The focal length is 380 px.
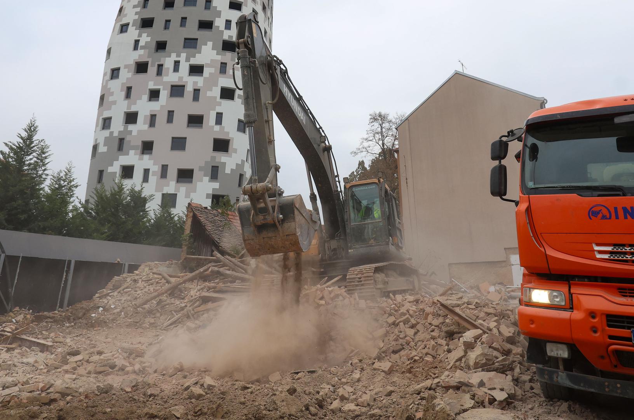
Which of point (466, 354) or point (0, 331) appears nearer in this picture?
point (466, 354)

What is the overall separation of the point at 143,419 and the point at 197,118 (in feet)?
114

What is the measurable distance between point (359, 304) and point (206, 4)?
39.5 meters

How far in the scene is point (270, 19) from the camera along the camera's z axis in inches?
1768

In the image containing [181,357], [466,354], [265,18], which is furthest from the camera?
[265,18]

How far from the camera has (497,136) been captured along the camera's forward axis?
1652 cm

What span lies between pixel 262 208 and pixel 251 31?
117 inches

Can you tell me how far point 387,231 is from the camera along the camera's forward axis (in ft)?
33.0

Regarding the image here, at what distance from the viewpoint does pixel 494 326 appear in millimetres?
5609

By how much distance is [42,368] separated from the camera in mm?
6195

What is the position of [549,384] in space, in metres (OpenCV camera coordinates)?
(2.39, 1.79, 3.89)

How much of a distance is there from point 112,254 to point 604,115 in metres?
15.0

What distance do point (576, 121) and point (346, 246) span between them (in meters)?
6.87

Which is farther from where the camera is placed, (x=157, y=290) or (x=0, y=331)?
(x=157, y=290)

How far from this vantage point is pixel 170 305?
11.0m

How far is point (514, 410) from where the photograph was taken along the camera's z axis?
3.78 metres

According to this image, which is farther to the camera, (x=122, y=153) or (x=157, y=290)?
(x=122, y=153)

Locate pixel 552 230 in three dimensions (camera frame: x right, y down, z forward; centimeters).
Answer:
(230, 20, 372)

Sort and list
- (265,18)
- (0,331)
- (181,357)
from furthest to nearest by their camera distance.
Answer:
(265,18) > (0,331) > (181,357)

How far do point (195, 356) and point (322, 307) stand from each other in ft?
8.35

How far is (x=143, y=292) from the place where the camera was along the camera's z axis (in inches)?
482

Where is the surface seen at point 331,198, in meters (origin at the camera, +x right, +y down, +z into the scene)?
(0.38, -0.29, 9.61)

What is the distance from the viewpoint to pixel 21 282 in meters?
10.8
